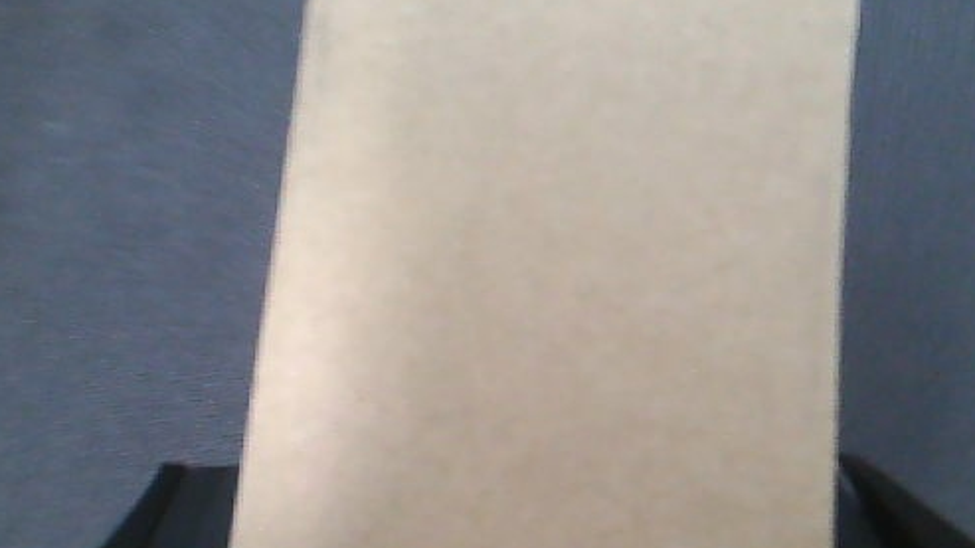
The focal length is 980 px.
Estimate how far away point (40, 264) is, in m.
0.27
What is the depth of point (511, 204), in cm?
7.9
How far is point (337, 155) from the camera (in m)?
0.08
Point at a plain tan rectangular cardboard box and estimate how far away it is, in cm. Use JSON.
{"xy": [532, 541], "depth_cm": 7.7}
